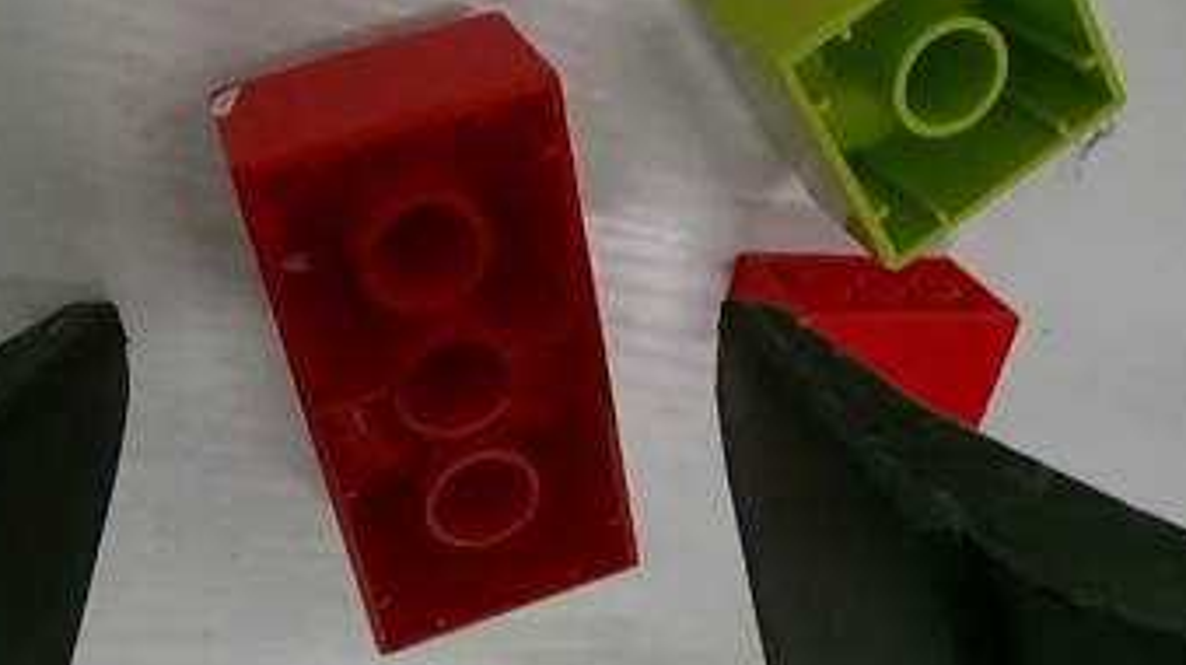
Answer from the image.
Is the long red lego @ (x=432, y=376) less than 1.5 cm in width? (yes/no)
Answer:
no
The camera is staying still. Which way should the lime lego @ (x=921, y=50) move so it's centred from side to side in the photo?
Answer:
left
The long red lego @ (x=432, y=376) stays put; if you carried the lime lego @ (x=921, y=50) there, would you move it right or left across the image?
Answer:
left
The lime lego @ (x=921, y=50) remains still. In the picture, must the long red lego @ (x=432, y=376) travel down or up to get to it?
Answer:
up
